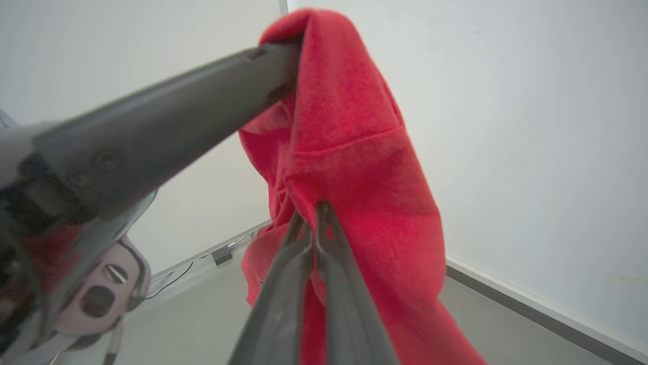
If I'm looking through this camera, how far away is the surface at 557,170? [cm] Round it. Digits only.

42

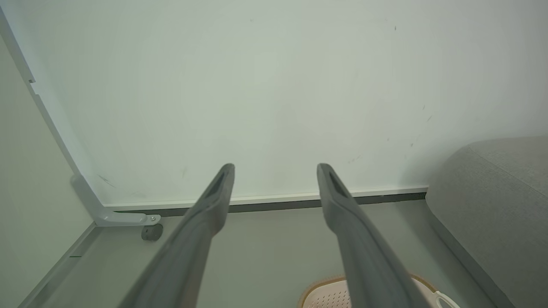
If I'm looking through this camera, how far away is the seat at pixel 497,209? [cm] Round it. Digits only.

44

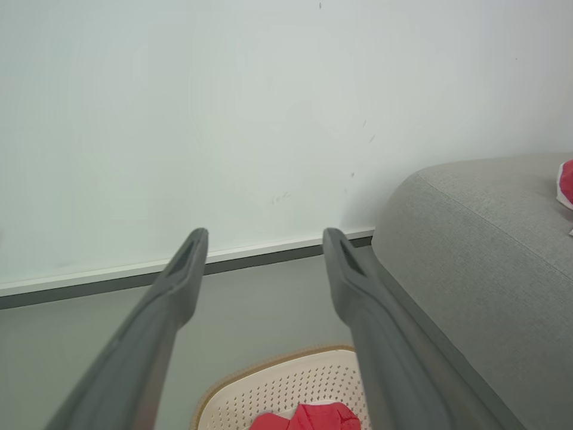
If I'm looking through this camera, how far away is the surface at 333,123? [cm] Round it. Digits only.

64

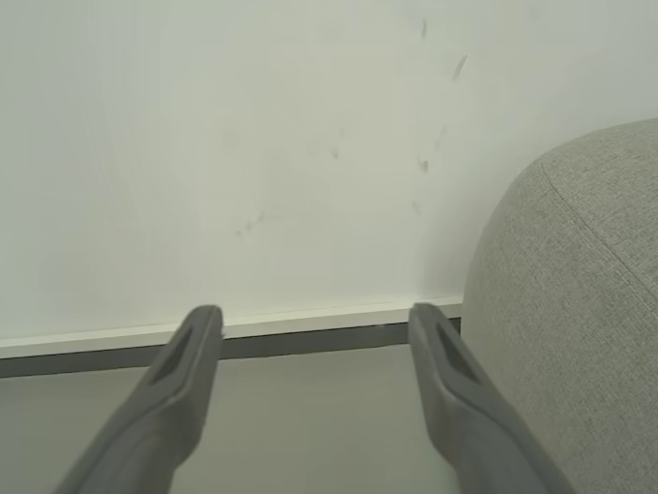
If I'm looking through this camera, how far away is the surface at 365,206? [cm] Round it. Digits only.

51

